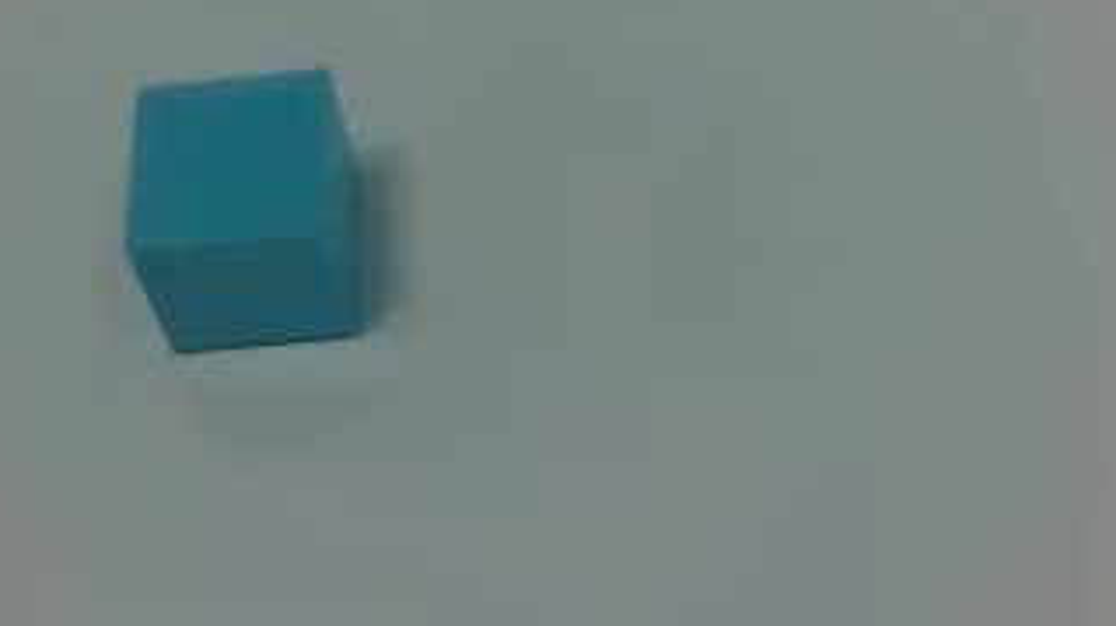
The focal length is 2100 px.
Determine whether the blue cube is narrower than 0.1 m. Write 1 for yes and 0 for no.
1
Please report the distance between the lens and the blue cube. (in meters) Number only.
0.405
